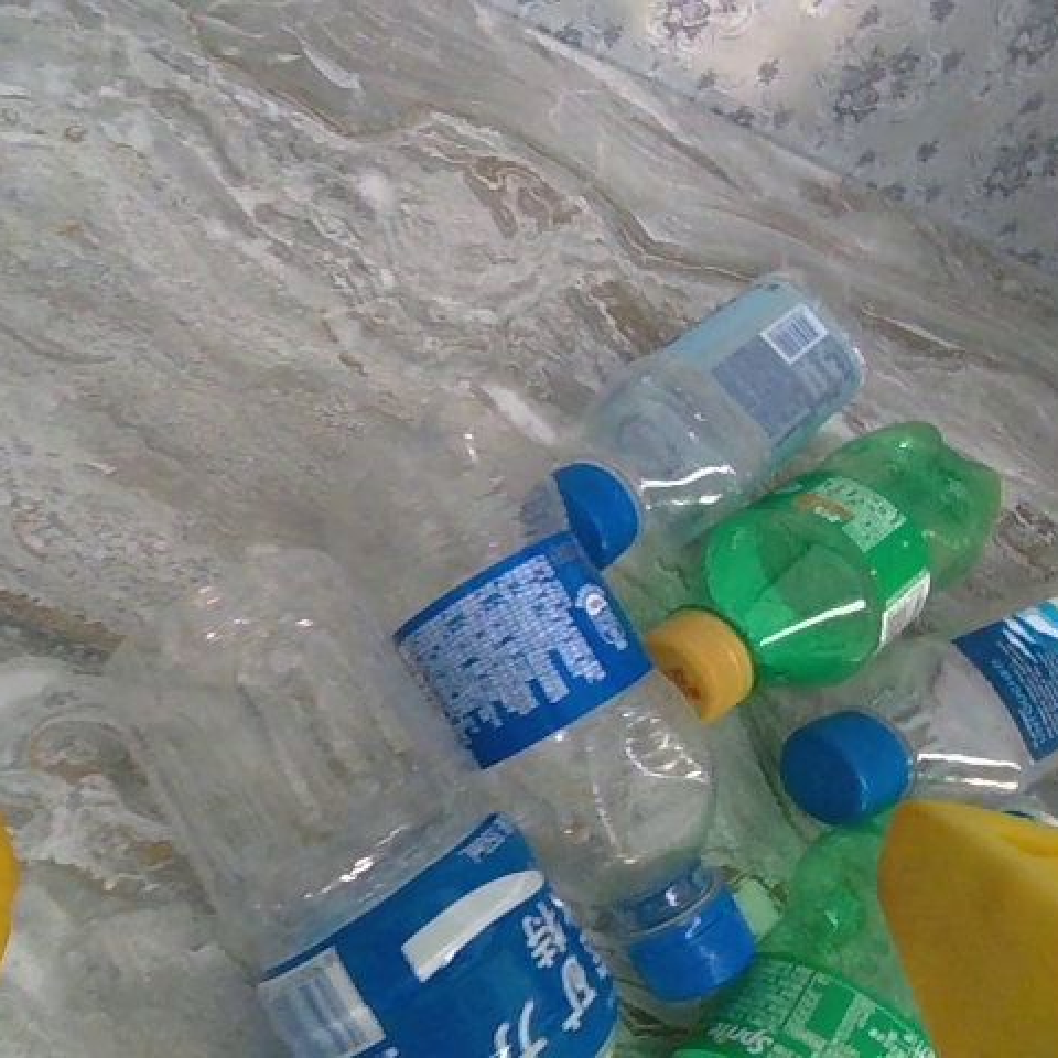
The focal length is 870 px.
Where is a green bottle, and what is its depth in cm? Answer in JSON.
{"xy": [823, 571], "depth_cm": 25.0}
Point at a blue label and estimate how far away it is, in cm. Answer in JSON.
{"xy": [530, 644], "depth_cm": 20.5}
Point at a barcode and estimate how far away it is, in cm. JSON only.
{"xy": [318, 1012], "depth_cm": 15.7}
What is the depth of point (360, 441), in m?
0.283
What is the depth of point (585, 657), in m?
0.205
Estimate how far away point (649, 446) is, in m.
0.267
